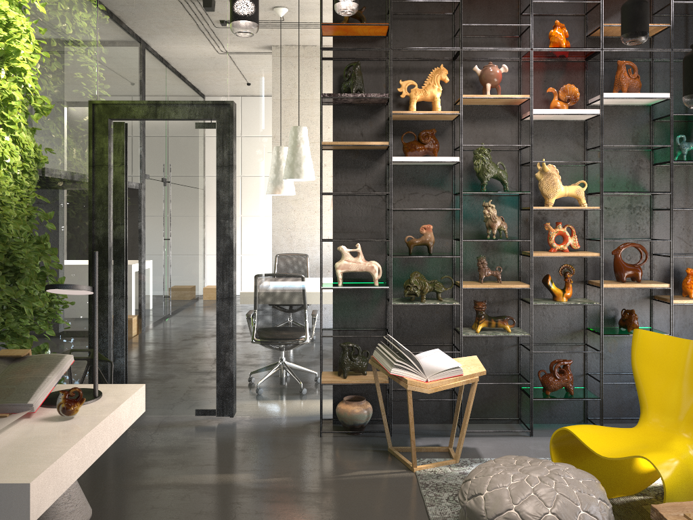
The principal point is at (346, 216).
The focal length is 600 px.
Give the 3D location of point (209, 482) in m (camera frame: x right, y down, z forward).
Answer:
(-0.80, 1.56, 3.51)

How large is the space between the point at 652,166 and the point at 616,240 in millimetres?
724

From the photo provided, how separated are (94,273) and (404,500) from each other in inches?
81.7

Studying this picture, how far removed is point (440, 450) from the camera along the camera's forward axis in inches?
156

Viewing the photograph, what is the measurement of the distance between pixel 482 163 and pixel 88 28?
10.2 ft

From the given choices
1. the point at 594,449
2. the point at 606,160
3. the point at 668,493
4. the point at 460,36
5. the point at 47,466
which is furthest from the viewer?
the point at 606,160

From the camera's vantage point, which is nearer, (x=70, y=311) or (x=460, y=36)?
(x=460, y=36)

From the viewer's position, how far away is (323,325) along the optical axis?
4.55 metres

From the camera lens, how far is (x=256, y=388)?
4.54m

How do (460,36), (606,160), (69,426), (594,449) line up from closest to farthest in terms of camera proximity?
1. (69,426)
2. (594,449)
3. (460,36)
4. (606,160)

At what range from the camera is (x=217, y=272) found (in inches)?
179

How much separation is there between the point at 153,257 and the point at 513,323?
8.95 ft

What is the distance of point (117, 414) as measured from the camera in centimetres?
232

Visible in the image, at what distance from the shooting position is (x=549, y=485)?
8.65ft

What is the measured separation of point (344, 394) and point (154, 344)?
1493 mm

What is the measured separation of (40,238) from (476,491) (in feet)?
11.6

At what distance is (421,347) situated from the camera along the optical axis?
4.49 m

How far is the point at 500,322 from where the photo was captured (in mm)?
4299

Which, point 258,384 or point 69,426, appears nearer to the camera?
point 69,426

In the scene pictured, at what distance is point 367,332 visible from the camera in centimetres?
449

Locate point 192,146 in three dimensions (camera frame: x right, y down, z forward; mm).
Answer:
(-1174, -533, 4563)

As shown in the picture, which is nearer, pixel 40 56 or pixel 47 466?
pixel 47 466

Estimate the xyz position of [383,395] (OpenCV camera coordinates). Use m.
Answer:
(0.28, 1.34, 4.49)
